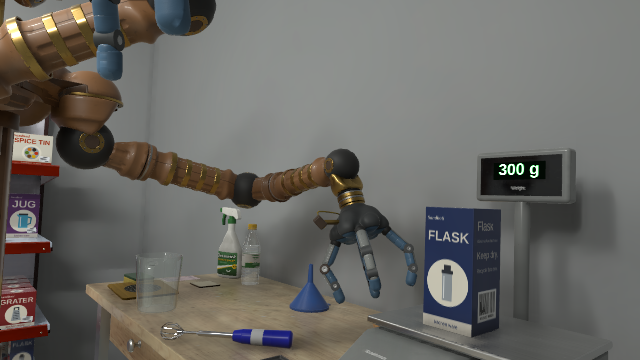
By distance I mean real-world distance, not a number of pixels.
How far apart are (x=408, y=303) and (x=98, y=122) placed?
0.906m

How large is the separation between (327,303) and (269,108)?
2.765ft

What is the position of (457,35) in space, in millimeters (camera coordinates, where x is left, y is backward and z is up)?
(-351, -1100, 369)

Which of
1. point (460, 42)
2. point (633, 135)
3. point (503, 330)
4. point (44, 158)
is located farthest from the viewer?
point (44, 158)

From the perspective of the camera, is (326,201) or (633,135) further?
(326,201)

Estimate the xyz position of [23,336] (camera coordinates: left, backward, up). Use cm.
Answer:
(128.4, -186.7, -67.8)

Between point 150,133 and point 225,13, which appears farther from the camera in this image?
point 150,133

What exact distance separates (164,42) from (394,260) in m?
2.265

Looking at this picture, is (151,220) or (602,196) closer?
(602,196)

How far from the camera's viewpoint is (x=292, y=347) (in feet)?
2.957

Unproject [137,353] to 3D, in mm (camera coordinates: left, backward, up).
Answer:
(501, -1185, -477)

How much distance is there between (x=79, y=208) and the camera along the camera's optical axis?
261.9 centimetres

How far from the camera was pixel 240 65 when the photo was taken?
1974 mm

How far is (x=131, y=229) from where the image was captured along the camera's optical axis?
2809 millimetres

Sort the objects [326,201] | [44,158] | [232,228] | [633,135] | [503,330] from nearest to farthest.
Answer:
[503,330], [633,135], [326,201], [232,228], [44,158]

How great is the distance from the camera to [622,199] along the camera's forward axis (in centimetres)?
80.4

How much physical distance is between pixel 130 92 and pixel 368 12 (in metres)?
2.019

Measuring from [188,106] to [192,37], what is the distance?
15.42 inches

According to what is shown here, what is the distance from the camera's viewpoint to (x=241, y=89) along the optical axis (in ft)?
6.407

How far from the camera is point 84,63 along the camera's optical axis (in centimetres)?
264.7

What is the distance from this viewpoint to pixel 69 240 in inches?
101.66

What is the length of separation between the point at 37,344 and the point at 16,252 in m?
0.868

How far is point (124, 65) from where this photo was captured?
2.796 meters
